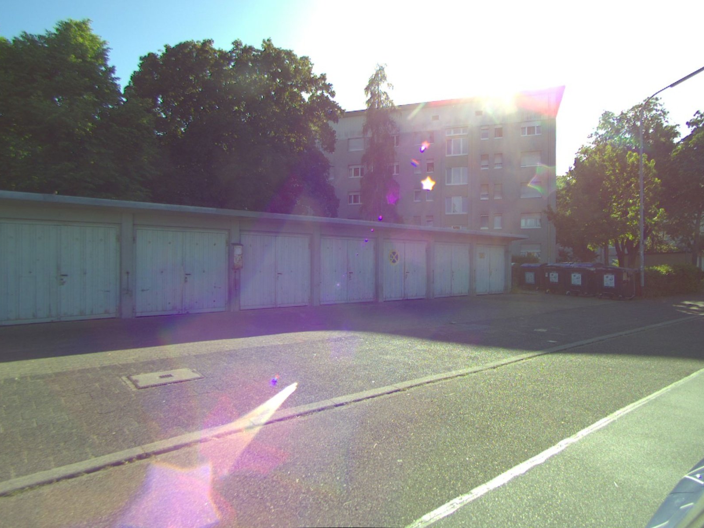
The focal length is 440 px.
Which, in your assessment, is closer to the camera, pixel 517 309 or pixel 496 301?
pixel 517 309

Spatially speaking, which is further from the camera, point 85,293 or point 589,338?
point 85,293

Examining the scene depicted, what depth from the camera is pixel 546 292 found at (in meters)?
20.8

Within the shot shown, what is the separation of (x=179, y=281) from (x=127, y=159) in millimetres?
13307

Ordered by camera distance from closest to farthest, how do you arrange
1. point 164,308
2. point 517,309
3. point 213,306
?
1. point 164,308
2. point 213,306
3. point 517,309

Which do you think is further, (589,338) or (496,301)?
(496,301)

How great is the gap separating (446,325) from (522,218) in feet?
106

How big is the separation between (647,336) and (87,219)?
42.0 feet

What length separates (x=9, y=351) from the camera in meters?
7.20

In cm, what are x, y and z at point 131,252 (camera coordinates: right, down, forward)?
(-552, -28, 1087)

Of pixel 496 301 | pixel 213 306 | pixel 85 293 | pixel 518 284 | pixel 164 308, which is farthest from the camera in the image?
pixel 518 284

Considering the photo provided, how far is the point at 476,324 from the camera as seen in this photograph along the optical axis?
34.7 ft

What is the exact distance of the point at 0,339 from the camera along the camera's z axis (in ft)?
26.3

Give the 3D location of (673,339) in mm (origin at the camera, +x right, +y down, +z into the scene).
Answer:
(6359, 1444, 8709)

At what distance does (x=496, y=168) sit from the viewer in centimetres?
3988

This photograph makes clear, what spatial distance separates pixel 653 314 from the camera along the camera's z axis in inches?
521

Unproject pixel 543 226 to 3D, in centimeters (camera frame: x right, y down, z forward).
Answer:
(1689, -315, 3855)

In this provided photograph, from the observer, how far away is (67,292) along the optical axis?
1017 centimetres

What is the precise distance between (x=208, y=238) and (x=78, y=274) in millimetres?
3259

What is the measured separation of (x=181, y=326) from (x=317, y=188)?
2221 centimetres

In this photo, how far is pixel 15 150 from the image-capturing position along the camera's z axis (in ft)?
56.3

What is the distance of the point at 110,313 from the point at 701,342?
12843 millimetres

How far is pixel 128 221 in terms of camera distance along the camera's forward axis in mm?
10809
